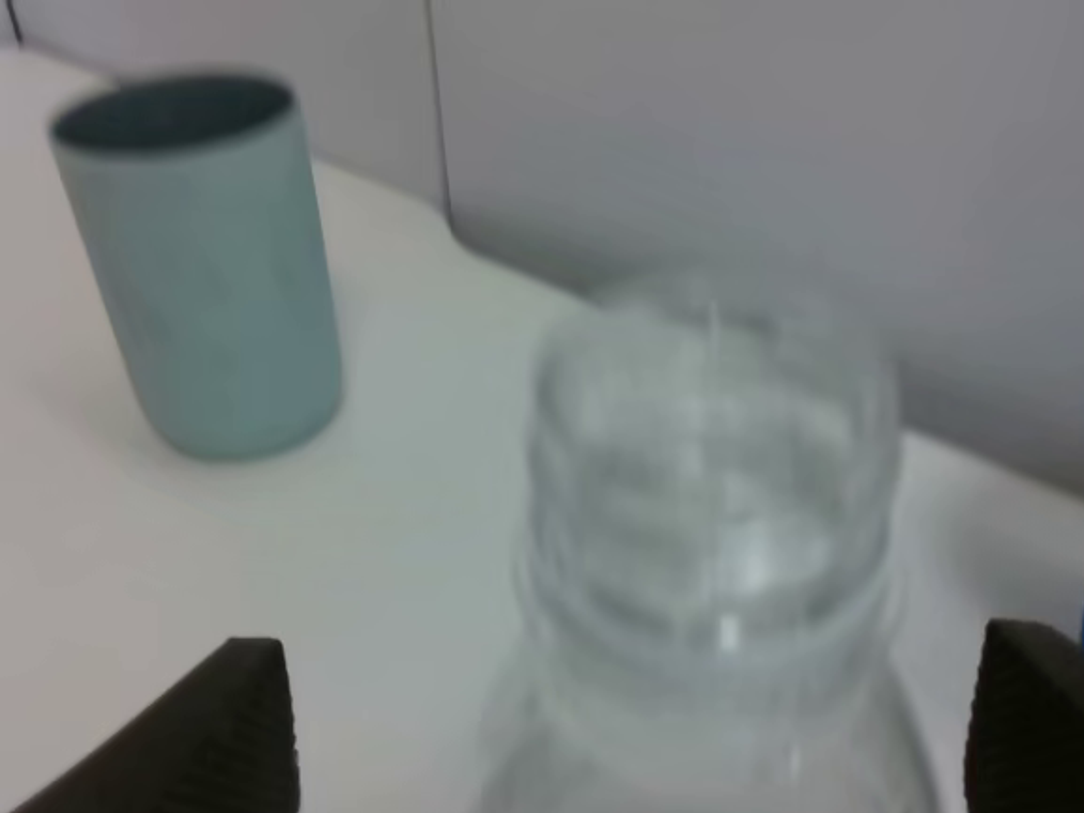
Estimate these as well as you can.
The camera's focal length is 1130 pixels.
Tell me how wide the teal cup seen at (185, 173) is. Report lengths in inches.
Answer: 2.5 in
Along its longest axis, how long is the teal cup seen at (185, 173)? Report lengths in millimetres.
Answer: 118 mm
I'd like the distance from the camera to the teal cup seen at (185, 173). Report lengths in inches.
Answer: 11.7 in
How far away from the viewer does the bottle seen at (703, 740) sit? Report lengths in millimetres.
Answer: 276 mm
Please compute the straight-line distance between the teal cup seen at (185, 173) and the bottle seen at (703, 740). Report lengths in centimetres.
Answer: 19.6 cm
